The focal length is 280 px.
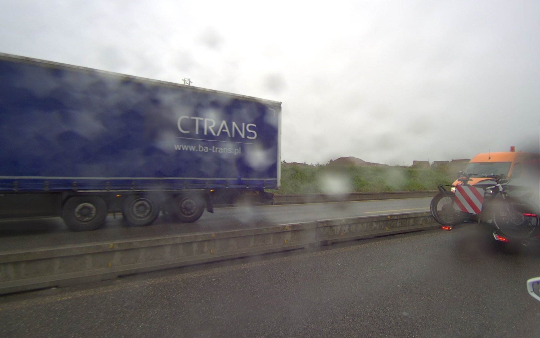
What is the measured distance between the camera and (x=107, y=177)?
7266mm

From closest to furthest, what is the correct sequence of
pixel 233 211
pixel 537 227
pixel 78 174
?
1. pixel 537 227
2. pixel 78 174
3. pixel 233 211

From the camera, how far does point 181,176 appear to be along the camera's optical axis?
27.1ft

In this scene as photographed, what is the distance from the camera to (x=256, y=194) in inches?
373

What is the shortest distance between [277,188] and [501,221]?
6.53 m

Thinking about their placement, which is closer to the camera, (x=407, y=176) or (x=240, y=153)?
(x=407, y=176)

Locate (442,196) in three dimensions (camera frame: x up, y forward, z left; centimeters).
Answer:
(-49, 551, -339)

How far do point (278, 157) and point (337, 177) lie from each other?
57.7ft

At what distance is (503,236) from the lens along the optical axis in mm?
4867

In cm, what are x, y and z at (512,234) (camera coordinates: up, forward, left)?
(-106, 484, -419)

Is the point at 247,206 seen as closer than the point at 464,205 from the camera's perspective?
No

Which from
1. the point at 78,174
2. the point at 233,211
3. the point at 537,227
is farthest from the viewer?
the point at 233,211

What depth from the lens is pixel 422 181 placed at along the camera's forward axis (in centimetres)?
565

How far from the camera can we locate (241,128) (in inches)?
363

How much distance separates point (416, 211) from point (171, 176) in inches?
252

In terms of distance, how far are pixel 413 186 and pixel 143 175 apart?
22.3 ft

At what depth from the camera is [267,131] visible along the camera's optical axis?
958cm

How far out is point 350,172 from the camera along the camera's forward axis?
2805cm

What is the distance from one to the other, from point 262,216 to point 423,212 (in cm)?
506

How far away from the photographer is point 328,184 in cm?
2442

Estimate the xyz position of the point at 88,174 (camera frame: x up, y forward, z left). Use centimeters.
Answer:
(-9, 706, 469)

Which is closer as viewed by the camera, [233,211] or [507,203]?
[507,203]

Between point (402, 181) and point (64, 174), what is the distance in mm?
7935
